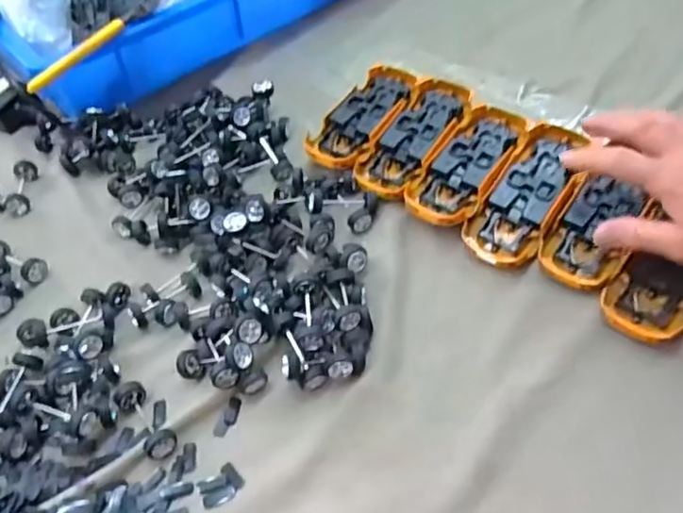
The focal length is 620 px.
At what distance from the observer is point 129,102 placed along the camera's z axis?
57.9 centimetres

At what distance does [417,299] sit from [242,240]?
139mm

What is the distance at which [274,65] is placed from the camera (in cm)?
63.5

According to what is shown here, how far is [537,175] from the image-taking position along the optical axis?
1.590 feet

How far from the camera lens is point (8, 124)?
2.008 ft

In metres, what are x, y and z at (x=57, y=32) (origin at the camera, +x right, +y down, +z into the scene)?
(-0.279, -0.220, 0.608)

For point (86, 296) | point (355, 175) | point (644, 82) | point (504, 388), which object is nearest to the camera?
point (504, 388)

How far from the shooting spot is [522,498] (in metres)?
0.358

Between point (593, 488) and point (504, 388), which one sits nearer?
point (593, 488)

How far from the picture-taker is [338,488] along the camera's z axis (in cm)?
37.3

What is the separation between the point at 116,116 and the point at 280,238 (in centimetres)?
21.3

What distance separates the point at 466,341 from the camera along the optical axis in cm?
42.9

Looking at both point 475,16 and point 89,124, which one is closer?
point 89,124

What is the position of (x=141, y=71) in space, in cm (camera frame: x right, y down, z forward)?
(-18.6, -17.3, 57.8)

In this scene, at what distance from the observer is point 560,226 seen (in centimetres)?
46.8

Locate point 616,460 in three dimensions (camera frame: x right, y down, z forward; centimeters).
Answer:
(16.2, 12.1, 36.6)

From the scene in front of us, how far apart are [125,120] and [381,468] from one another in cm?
40.3

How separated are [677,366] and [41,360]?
1.405 ft

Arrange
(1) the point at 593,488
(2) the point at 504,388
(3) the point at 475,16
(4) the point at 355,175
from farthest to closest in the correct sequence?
(3) the point at 475,16 → (4) the point at 355,175 → (2) the point at 504,388 → (1) the point at 593,488

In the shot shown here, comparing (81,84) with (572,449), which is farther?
(81,84)

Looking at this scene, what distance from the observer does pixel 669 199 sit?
1.274 ft

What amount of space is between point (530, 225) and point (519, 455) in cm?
17.5

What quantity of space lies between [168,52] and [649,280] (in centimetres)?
46.3
